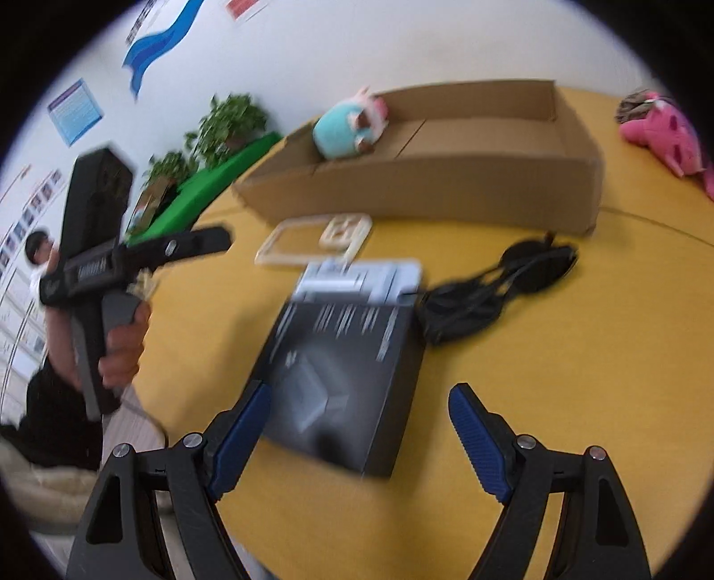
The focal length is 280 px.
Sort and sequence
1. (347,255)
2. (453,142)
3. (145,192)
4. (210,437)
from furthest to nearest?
(145,192)
(453,142)
(347,255)
(210,437)

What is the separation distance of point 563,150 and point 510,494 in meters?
0.428

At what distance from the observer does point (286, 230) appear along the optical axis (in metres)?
0.367

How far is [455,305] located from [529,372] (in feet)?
0.226

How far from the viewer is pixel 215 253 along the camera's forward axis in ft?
0.474

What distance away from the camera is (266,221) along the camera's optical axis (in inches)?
15.47

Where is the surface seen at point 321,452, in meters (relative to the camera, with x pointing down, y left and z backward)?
(0.076, 0.020, -0.131)

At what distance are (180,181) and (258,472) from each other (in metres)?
2.299

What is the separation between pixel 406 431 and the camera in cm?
16.1

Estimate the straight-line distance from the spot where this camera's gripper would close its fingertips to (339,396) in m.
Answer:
0.024

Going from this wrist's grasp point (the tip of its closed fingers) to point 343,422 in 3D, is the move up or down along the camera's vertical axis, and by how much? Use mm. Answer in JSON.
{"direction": "down", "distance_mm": 24}

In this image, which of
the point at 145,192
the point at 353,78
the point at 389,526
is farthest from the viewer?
the point at 145,192

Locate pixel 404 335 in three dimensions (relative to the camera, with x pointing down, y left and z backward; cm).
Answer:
(1.5, -2.6, -15.5)

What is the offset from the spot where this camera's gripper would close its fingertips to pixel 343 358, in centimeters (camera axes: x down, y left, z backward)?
(-0.7, 1.0, -3.0)

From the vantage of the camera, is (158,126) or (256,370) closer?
(256,370)

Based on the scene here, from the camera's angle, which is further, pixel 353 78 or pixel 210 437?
pixel 353 78

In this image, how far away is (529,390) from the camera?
0.473ft

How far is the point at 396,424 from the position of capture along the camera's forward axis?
0.490 feet

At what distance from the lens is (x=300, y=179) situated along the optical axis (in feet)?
0.892

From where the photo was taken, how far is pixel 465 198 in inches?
8.34

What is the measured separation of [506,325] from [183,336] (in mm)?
386

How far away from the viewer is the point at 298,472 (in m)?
0.168

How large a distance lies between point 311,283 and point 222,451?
19.0 cm

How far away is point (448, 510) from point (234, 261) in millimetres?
409

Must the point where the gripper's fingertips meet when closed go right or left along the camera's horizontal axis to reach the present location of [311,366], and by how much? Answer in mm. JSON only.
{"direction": "left", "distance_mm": 30}

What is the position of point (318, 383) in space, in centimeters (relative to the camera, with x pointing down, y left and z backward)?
(4.4, 2.4, -15.6)
